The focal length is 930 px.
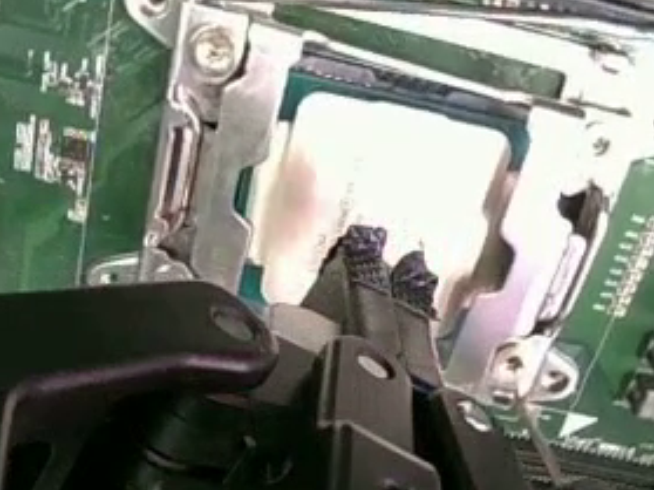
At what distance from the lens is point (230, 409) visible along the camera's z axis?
10.6 centimetres

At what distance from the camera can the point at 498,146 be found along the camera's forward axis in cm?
16.6

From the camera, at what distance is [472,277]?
0.176 m

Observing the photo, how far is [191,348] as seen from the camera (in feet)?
0.337

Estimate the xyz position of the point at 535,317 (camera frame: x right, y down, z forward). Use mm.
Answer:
(38, 14, 172)

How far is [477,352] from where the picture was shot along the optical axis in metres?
0.175

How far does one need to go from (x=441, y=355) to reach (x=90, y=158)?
0.249 ft

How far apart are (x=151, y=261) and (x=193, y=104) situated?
0.104 feet

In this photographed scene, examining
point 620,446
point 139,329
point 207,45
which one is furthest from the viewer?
point 620,446

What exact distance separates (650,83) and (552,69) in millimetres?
18

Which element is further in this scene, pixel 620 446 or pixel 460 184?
pixel 620 446

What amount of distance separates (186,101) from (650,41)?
0.262 ft

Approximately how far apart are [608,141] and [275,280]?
65mm

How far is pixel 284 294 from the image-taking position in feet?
0.584

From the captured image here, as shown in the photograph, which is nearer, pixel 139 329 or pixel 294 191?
pixel 139 329

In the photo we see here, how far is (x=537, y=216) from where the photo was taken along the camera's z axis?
167mm

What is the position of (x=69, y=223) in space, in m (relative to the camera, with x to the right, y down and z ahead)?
(-0.050, -0.004, 0.181)

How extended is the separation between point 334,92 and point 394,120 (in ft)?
0.038

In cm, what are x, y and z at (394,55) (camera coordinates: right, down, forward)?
(1.1, -3.2, 16.4)

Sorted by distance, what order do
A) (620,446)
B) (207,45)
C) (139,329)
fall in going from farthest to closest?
(620,446) → (207,45) → (139,329)

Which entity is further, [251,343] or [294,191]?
[294,191]

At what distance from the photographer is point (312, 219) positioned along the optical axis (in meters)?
0.172

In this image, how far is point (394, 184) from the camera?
0.553 ft
